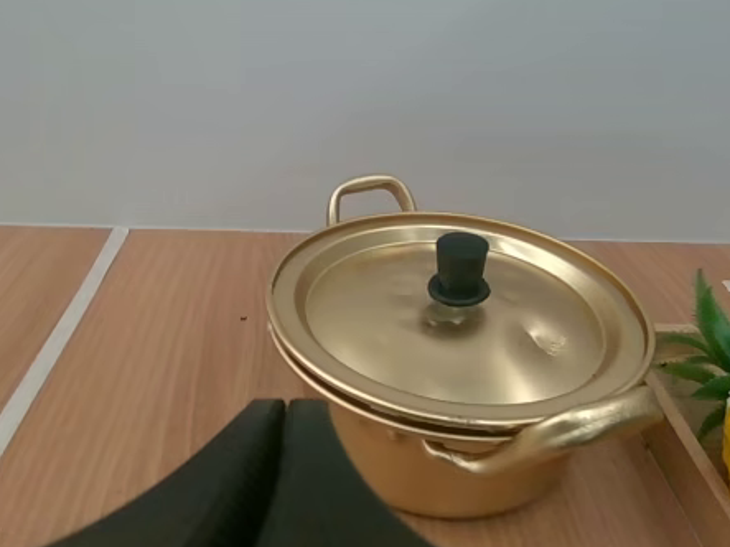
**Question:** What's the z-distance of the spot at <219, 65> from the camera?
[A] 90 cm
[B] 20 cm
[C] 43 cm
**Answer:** C

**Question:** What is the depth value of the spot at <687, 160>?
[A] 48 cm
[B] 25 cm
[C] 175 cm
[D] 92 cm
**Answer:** A

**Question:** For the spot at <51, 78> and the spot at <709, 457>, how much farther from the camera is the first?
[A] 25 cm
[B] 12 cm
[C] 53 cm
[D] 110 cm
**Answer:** B

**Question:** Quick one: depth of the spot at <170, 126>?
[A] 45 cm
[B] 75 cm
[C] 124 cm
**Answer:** A

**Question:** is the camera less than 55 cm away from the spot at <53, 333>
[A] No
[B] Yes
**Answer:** B

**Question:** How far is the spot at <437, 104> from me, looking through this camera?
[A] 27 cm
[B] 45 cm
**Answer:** B

